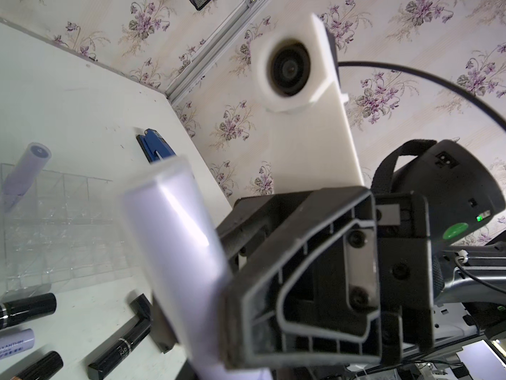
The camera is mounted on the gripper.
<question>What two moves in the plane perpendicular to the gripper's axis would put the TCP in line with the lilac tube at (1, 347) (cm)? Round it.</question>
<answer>20 centimeters to the left, 9 centimeters down</answer>
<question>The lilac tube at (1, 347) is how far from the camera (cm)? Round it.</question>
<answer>20 centimeters</answer>
